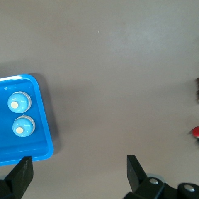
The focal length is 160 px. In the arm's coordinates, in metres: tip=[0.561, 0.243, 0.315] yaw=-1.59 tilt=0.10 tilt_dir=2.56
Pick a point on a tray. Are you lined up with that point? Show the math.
Tray: at (44, 124)
Where the gripper would land: (90, 99)
Gap right in the picture ≈ -0.134 m
Gap up in the picture ≈ -0.071 m
Picture right, in the arm's axes = (cos(yaw), sin(yaw)) = (cos(-1.59), sin(-1.59)) = (-0.019, -1.000)
Picture up, in the arm's axes = (-sin(yaw), cos(yaw)) = (1.000, -0.019)
Move = gap right × picture right + gap up × picture up = -0.134 × (-0.019, -1.000) + (-0.071) × (1.000, -0.019) = (-0.068, 0.135) m
New position = tip + move = (0.561, 0.243) + (-0.068, 0.135) = (0.493, 0.378) m
Length of the move = √((-0.068)² + 0.135²) = 0.151 m
Lined up (within 0.02 m)? 0.151 ≥ 0.02, so no
